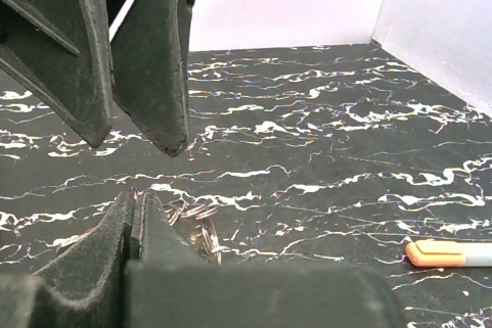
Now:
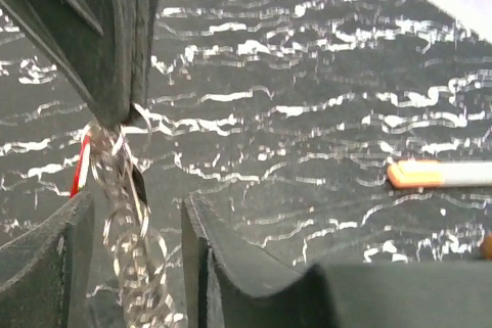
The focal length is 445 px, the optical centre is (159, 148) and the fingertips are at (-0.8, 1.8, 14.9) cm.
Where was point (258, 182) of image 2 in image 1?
[276, 256]
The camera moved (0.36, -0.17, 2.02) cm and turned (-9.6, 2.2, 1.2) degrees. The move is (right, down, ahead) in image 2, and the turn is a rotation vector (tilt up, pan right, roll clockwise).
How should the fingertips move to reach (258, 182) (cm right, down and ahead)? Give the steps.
Match in image 1: (276, 256)
Lens distortion: small
With the camera's turn undone = (276, 256) rotated by (9.6, -2.2, -1.2) degrees = (257, 177)
Disparity in y = 177 - 182 = -5 px, too small to triangulate
Depth by eye ≈ 39.8 cm
Right of the camera = (x - centre x) * depth / focal length = (258 - 159) * 39.8 / 445 = 8.9 cm
Down from the camera = (y - centre y) * depth / focal length = (182 - 148) * 39.8 / 445 = 3.0 cm
From the fingertips = (right, down, depth) - fingertips = (8.9, 3.0, 39.8) - (-0.8, 1.8, 14.9) = (9.7, 1.2, 24.9) cm
Between the fingers? no
